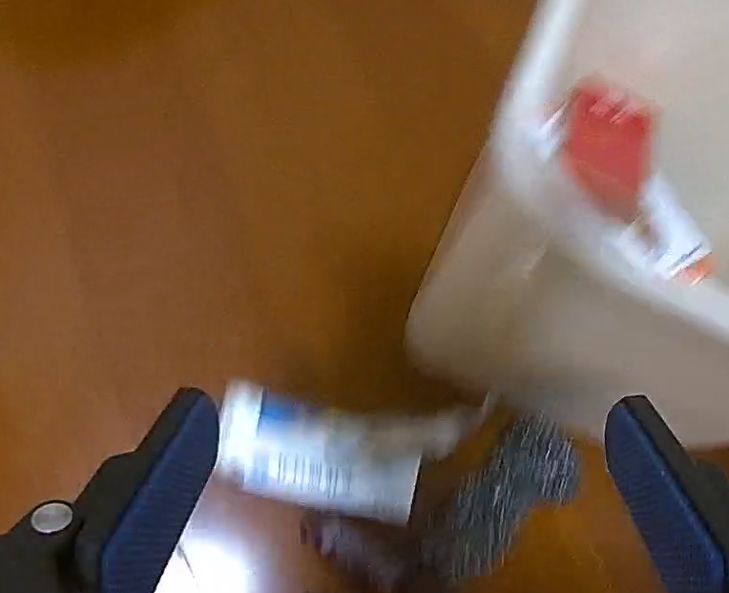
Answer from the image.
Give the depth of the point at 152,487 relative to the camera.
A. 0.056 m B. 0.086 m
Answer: B. 0.086 m
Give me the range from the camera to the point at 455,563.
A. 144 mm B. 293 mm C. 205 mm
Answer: B. 293 mm
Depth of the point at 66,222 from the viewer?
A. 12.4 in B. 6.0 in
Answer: A. 12.4 in
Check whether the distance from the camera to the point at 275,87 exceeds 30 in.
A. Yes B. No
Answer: B. No
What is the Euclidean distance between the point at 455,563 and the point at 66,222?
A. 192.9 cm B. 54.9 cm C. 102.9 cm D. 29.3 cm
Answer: D. 29.3 cm
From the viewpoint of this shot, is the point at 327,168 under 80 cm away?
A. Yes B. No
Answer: A. Yes
